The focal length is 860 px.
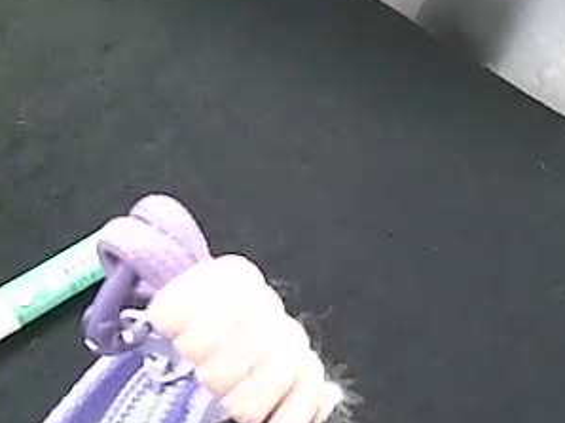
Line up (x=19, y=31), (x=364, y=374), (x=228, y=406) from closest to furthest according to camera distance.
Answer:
(x=228, y=406) → (x=364, y=374) → (x=19, y=31)

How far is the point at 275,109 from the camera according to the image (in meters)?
0.491

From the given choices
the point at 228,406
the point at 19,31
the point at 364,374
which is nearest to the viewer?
the point at 228,406

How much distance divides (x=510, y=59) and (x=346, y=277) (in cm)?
23.4

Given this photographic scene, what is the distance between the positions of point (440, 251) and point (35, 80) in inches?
9.47

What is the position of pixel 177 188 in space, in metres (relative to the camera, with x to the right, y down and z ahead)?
(-0.055, -0.012, 0.458)

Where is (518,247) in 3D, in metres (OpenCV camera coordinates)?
(0.124, 0.019, 0.445)

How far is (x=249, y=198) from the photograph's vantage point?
1.498 feet

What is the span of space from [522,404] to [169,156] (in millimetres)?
224

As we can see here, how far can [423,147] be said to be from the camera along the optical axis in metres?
0.477

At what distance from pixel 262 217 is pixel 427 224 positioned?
8.7 centimetres

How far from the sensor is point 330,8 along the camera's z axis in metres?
0.534

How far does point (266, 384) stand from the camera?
0.126 metres

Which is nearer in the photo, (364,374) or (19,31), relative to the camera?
(364,374)

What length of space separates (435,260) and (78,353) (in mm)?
182

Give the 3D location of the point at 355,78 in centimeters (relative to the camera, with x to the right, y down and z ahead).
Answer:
(4.2, -7.6, 50.5)

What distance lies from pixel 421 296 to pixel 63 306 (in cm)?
17.5

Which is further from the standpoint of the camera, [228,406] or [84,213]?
[84,213]

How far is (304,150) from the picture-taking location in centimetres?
47.5

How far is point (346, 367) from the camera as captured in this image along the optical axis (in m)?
0.403

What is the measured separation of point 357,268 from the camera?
0.433 metres

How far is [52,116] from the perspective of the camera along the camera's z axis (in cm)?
47.8

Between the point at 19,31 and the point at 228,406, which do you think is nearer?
the point at 228,406
